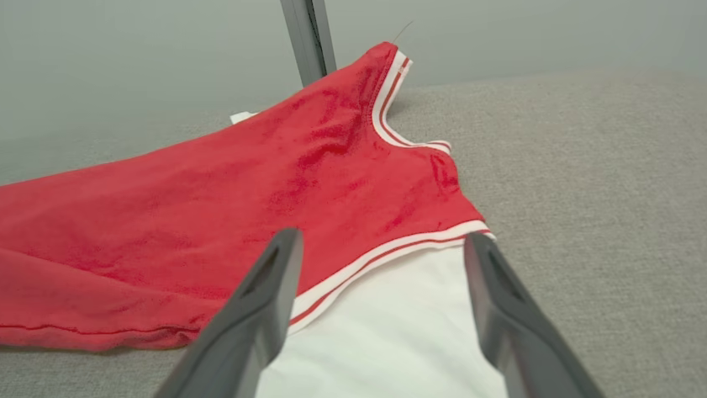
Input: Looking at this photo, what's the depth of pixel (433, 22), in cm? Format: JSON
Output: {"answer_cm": 62.3}
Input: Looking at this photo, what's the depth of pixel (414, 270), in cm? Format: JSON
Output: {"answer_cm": 21.9}
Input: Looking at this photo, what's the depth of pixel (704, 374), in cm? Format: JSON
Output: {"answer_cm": 16.0}
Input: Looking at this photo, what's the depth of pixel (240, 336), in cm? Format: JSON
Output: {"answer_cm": 7.6}
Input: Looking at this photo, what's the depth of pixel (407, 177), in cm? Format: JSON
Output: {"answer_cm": 26.7}
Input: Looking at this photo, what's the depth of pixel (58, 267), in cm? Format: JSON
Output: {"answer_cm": 22.8}
